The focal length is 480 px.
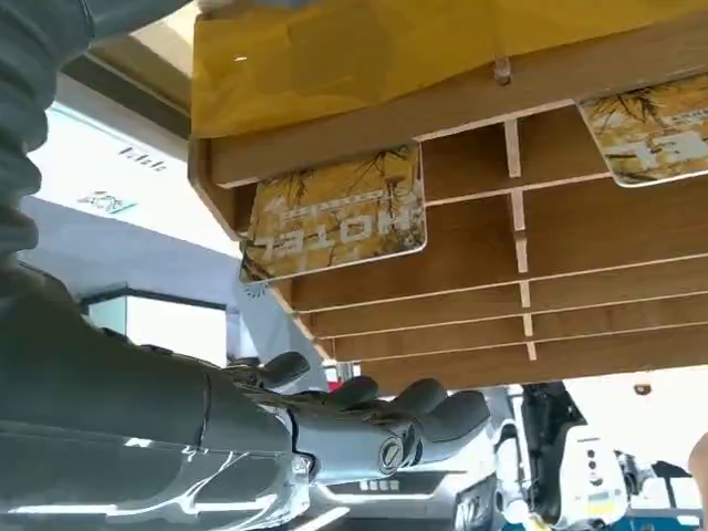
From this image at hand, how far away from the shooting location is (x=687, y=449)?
887 mm

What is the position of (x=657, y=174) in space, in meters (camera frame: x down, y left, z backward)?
(-0.019, -0.064, -0.099)

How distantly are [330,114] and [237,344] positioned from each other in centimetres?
439.1

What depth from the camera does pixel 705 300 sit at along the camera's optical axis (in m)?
0.207

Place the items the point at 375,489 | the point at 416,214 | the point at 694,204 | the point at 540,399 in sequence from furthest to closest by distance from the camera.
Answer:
1. the point at 375,489
2. the point at 540,399
3. the point at 694,204
4. the point at 416,214

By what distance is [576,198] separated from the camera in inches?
7.54

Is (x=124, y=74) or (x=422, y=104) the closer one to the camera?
(x=422, y=104)

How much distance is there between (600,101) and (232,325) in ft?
14.360

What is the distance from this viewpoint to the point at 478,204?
0.205 metres

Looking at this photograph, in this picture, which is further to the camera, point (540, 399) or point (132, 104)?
point (540, 399)

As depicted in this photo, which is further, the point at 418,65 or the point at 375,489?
the point at 375,489

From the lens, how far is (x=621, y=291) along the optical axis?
196mm

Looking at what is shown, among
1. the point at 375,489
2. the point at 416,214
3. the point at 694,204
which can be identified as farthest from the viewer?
the point at 375,489

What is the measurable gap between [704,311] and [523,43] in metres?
0.153

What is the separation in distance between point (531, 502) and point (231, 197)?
200.8 centimetres

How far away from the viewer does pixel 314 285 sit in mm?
215

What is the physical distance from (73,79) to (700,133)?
0.665 ft

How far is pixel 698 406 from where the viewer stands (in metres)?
0.858

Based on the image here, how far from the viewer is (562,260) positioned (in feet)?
0.606

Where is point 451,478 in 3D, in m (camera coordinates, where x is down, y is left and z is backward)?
(3.070, -1.409, -6.826)

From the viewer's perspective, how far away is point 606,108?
0.121 meters

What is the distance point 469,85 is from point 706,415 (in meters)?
1.000

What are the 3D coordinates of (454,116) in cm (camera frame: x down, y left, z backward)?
(-4.2, -2.8, -13.6)
